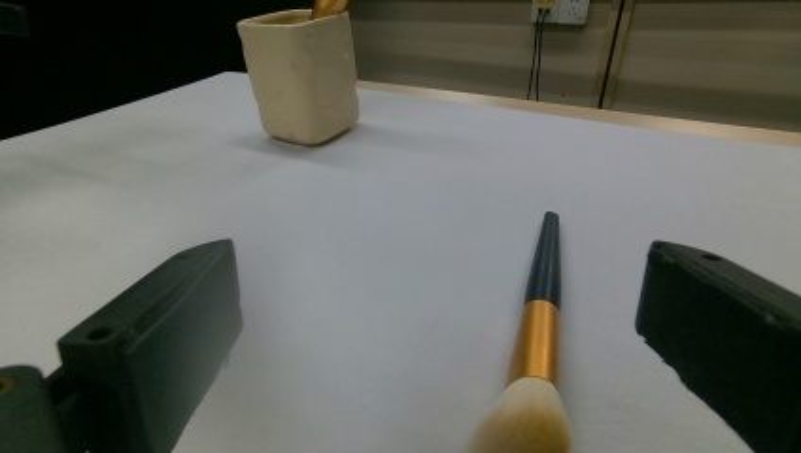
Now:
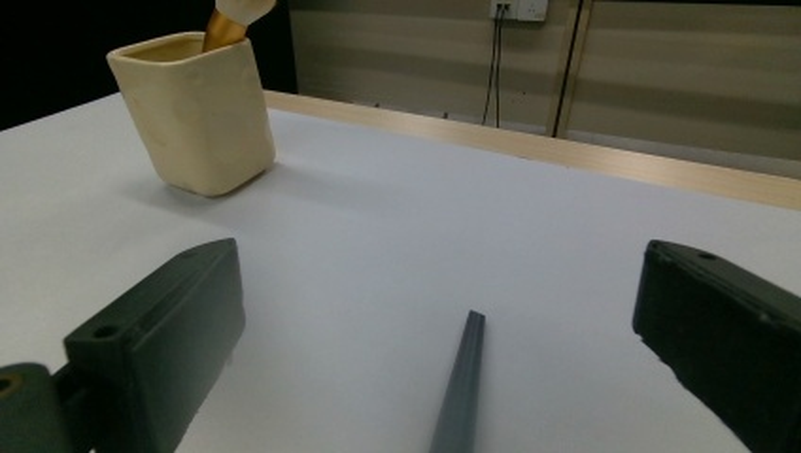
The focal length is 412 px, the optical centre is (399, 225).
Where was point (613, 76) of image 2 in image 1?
[654, 76]
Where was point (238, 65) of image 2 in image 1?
[340, 31]
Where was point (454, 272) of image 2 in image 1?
[525, 192]
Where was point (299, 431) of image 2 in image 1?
[414, 282]
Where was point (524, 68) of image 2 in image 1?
[564, 70]
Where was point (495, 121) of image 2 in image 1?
hidden
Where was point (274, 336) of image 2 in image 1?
[383, 229]
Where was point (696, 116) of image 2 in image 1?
[741, 115]
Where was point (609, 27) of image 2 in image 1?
[650, 28]
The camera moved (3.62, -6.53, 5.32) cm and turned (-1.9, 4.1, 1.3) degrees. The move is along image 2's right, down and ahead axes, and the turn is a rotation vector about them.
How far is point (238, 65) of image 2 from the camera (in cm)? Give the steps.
Same point in image 1: (340, 31)
Lens distortion: small
Corrected for the turn = (340, 31) rotated by (1.9, -4.1, -1.3) degrees = (304, 13)
Shift in x = 304 - 238 = 66 px
Pixels from centre = 304 - 399 = -95 px
Depth = (focal length * move right - pixels from centre * move ahead) / shift = (412 * 3.62 - (-95) * 5.32) / 66 = (1491.44 - (-505.4)) / 66 = 1996.84 / 66 = 30.3 cm
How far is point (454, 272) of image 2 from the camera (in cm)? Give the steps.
Same point in image 1: (525, 192)
Lens distortion: small
Corrected for the turn = (525, 192) rotated by (1.9, -4.1, -1.3) degrees = (493, 176)
Shift in y = 176 - 272 = -96 px
Pixels from centre = 176 - 225 = -49 px
Depth = (focal length * move down - pixels from centre * move ahead) / shift = (412 * (-6.53) - (-49) * 5.32) / (-96) = (-2690.36 - (-260.68)) / (-96) = -2429.68 / (-96) = 25.3 cm
